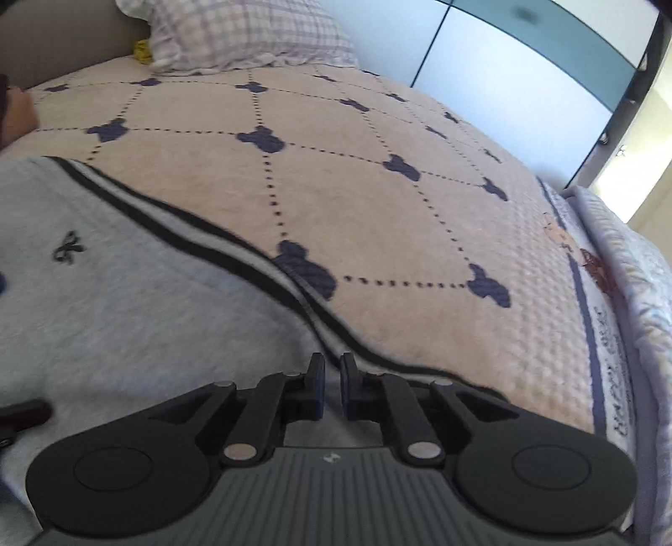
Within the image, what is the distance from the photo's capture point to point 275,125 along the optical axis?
0.390 m

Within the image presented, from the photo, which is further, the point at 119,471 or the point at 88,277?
the point at 88,277

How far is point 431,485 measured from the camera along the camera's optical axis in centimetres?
4.7

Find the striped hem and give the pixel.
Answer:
(318, 336)

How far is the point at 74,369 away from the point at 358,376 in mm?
158

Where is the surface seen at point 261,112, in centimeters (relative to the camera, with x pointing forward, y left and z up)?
(40.6, 10.4, 25.5)

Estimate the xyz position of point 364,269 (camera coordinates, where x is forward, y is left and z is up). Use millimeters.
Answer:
(258, -28, 12)

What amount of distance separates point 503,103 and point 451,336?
1349 mm

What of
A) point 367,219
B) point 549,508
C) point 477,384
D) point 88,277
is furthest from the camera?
point 367,219

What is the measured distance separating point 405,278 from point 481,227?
0.187m

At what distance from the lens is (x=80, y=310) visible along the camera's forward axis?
150 millimetres

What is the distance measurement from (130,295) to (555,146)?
5.143 feet

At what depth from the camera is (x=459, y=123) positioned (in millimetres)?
739

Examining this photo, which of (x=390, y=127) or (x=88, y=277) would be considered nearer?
(x=88, y=277)

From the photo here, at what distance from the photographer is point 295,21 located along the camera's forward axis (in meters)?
0.599

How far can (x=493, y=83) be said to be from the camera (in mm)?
1022

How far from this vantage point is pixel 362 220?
0.995 ft

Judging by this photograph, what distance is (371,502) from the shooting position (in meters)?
0.044
